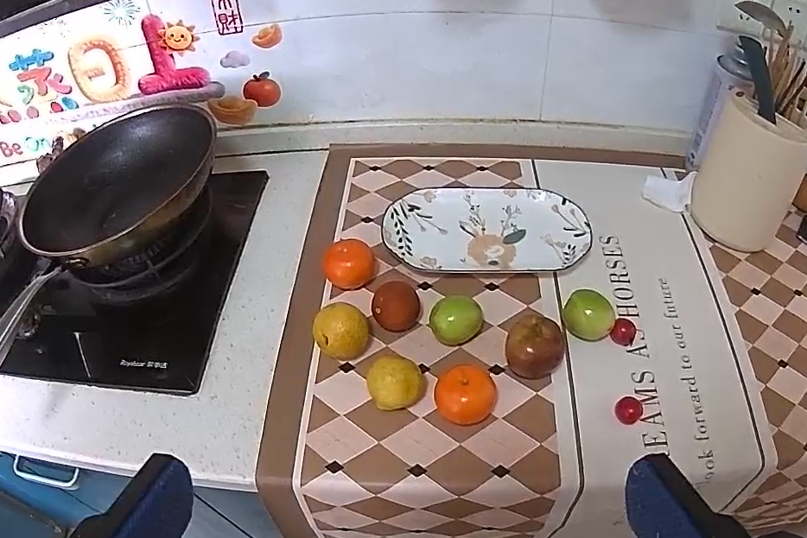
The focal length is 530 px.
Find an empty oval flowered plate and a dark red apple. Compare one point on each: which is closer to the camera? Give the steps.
Empty oval flowered plate: at (486, 229), depth ≈ 70.4 cm
Dark red apple: at (534, 345), depth ≈ 53.7 cm
Comparison: 53.7 < 70.4
Closer to the camera: dark red apple
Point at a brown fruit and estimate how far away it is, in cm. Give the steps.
Position in the image: (396, 306)
Opposite edges: (396, 280), (396, 332)
Apparent span = 332 − 280 = 52 px
Actual span ≈ 5.9 cm
Depth = focal length × actual span ÷ apparent span = 530 × 5.9 ÷ 52 = 60.1 cm
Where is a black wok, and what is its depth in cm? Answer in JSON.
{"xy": [117, 186], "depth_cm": 71.2}
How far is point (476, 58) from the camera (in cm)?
72.8
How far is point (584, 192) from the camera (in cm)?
76.0
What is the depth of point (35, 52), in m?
0.680
